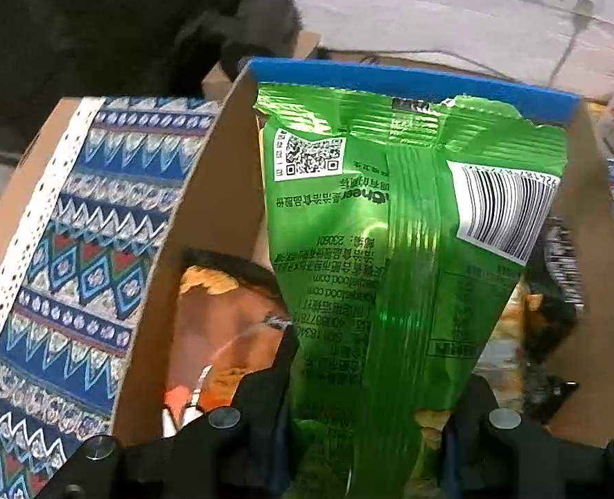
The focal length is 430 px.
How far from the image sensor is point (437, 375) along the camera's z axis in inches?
3.08

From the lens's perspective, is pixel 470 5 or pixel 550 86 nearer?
pixel 470 5

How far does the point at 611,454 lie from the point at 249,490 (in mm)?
68

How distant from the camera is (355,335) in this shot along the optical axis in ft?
0.257

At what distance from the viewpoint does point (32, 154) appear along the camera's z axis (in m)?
0.385

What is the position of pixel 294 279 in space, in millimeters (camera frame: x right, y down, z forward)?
(-2, 6, 84)

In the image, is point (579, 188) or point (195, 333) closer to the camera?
point (195, 333)

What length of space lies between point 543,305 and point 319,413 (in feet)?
0.527

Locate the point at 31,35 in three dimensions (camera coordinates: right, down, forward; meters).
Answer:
(-0.372, -0.267, 0.419)

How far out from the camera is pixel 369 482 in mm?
83

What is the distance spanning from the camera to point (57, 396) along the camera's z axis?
27.6cm

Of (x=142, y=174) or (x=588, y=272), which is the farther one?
(x=142, y=174)

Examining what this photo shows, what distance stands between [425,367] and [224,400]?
0.367ft

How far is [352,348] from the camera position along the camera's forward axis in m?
0.079

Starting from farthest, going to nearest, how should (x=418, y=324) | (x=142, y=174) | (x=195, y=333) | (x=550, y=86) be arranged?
(x=550, y=86)
(x=142, y=174)
(x=195, y=333)
(x=418, y=324)

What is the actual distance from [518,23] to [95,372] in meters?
0.907

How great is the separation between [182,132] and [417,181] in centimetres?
33.9

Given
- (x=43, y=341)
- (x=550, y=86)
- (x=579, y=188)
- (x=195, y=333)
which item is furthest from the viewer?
(x=550, y=86)

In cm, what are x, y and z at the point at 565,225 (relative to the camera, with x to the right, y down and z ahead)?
(15.9, -1.4, 22.8)

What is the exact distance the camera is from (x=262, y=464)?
7.3cm

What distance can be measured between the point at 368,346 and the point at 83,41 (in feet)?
1.912

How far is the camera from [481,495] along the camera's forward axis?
64 millimetres

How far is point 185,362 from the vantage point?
0.172m
